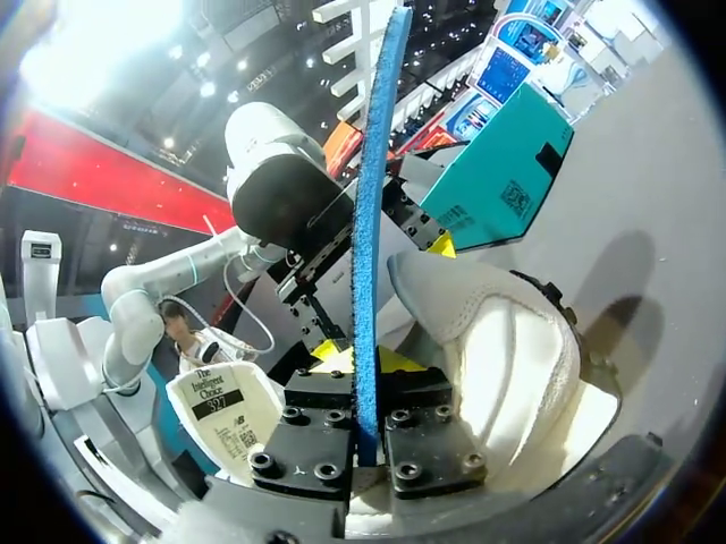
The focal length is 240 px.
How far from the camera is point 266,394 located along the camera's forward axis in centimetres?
11.6

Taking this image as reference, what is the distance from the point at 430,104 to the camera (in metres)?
6.393

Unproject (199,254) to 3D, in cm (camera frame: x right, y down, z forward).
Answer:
(-44.7, -1.8, 52.2)

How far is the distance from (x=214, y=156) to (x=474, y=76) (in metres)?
7.373

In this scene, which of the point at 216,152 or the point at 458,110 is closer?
the point at 216,152

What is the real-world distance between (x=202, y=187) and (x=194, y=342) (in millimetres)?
5315

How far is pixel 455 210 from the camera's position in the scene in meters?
0.388

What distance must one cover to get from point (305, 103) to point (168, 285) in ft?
20.712

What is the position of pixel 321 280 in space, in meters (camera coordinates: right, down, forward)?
(-0.036, 0.015, 0.182)

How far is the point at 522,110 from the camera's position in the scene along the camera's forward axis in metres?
0.286

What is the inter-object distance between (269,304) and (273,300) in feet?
0.239

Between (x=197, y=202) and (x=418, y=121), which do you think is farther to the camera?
(x=418, y=121)

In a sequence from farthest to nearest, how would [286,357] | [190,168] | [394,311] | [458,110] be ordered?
[458,110]
[190,168]
[286,357]
[394,311]

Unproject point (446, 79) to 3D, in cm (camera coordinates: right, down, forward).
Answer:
(257.0, -600.5, 598.6)

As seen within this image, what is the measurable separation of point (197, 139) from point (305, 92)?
2.869m

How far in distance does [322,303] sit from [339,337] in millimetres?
29

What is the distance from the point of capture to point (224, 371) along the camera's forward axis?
0.380 feet

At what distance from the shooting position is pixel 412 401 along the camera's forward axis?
7.2cm

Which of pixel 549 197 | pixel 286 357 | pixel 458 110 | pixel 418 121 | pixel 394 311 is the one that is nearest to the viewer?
pixel 549 197

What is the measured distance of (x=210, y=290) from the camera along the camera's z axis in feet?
16.459

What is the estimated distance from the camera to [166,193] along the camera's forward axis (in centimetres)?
369.1

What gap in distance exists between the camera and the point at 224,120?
405.8 centimetres

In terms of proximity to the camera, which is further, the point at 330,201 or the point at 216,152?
the point at 216,152
